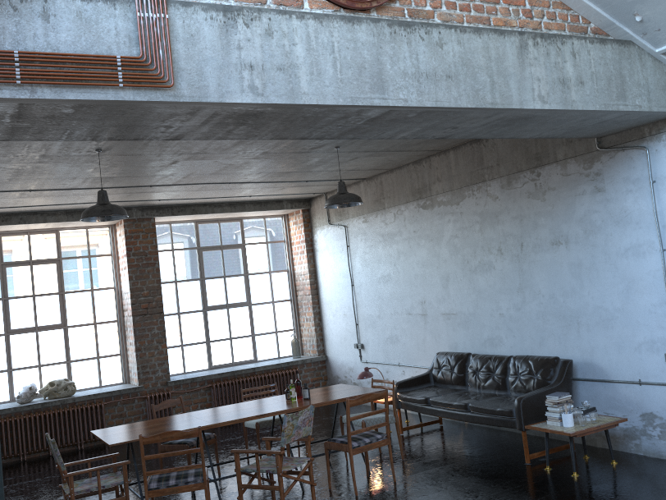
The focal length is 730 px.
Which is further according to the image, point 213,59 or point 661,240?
point 661,240

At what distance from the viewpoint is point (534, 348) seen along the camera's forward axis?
9089 millimetres

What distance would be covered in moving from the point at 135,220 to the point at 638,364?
8.52 meters

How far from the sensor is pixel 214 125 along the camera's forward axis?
210 inches

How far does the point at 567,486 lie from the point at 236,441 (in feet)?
18.0

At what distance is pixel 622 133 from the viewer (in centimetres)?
765

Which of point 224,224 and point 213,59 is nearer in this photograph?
point 213,59

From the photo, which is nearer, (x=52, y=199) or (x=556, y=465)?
(x=556, y=465)

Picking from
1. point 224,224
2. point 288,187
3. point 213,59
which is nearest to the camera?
point 213,59

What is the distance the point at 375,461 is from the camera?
8854 mm

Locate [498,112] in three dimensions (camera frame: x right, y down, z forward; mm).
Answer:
(1373, -1138, 6011)

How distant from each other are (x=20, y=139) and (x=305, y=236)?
365 inches

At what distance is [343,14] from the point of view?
535 cm

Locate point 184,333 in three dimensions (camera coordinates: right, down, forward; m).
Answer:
(-2.80, 1.57, 13.72)

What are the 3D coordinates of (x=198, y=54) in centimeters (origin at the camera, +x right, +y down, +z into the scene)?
(-87, -126, 468)

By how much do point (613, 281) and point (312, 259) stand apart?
7218 mm

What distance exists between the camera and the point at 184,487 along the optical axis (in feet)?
22.5

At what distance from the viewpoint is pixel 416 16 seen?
566 cm

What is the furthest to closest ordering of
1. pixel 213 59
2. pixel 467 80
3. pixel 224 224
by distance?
pixel 224 224, pixel 467 80, pixel 213 59

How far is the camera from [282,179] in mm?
11403

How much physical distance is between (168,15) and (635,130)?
5.10 meters

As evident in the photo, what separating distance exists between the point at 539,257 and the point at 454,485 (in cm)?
300

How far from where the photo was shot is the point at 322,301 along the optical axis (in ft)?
46.2
